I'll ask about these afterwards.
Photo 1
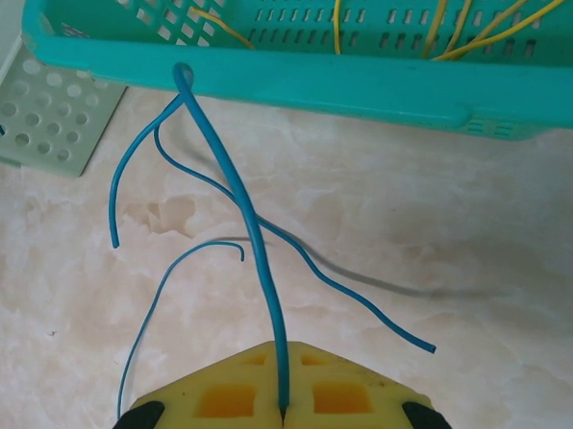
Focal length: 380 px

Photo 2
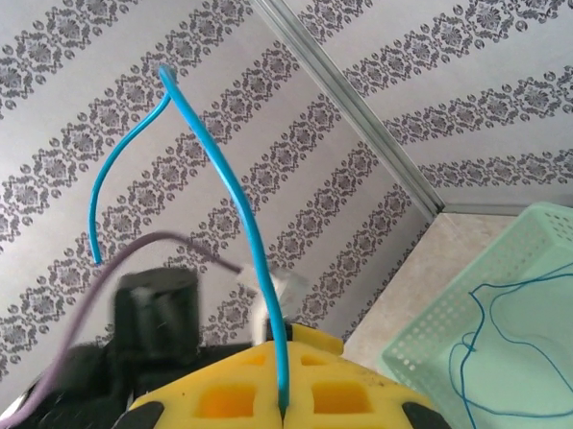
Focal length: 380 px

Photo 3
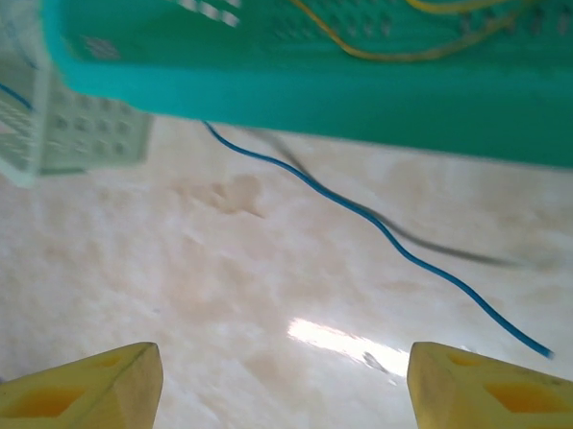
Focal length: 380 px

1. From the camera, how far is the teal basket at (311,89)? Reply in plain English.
Approximately 95 mm.
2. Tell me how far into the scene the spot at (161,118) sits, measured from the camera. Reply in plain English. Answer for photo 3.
It's about 276 mm away.
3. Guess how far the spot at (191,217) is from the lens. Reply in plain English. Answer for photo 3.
Roughly 269 mm.
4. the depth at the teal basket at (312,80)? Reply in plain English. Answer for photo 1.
The teal basket at (312,80) sits about 107 mm away.
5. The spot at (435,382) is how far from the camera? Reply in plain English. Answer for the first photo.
Close to 171 mm.
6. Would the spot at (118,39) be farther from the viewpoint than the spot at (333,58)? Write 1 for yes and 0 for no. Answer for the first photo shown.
1
